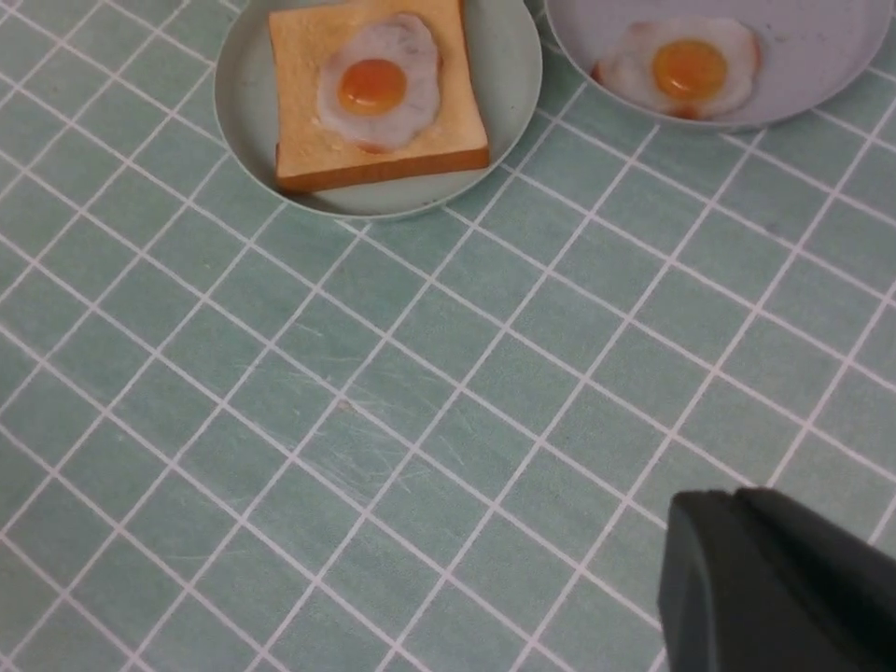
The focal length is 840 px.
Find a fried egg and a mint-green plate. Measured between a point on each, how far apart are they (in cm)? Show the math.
Fried egg: pixel (680, 66), depth: about 47.3 cm
Mint-green plate: pixel (502, 31), depth: about 49.6 cm
Gap in the image plane: about 10.0 cm
Depth gap = 49.6 - 47.3 = 2.3 cm
Straight-line distance = sqrt(gap in the image plane^2 + depth gap^2) = sqrt(10.0^2 + 2.3^2) = 10.3 cm
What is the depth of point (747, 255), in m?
0.44
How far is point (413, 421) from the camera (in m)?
0.43
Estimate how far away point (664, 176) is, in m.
0.46
